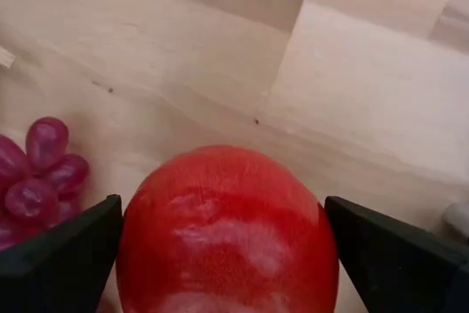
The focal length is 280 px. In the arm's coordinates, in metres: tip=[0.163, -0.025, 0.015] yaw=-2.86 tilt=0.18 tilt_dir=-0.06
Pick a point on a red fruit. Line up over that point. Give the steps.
Red fruit: pixel (224, 230)
Spot straight below the gripper: (228, 206)
Gap right in the picture ≈ 0.001 m
Gap up in the picture ≈ 0.009 m (as if seen from straight overhead; perspective puts the point's pixel below the landing spot)
Picture right, in the arm's axes = (cos(yaw), sin(yaw)) = (cos(-2.86), sin(-2.86)) = (-0.961, -0.278)
Picture up, in the arm's axes = (-sin(yaw), cos(yaw)) = (0.278, -0.961)
Move = gap right × picture right + gap up × picture up = 0.001 × (-0.961, -0.278) + 0.009 × (0.278, -0.961) = (0.002, -0.009) m
Goal = tip + move = (0.163, -0.025) + (0.002, -0.009) = (0.165, -0.034) m
Length of the move = √(0.002² + (-0.009)²) = 0.009 m
Already lined up (within 0.02 m)? 0.009 < 0.02, so yes
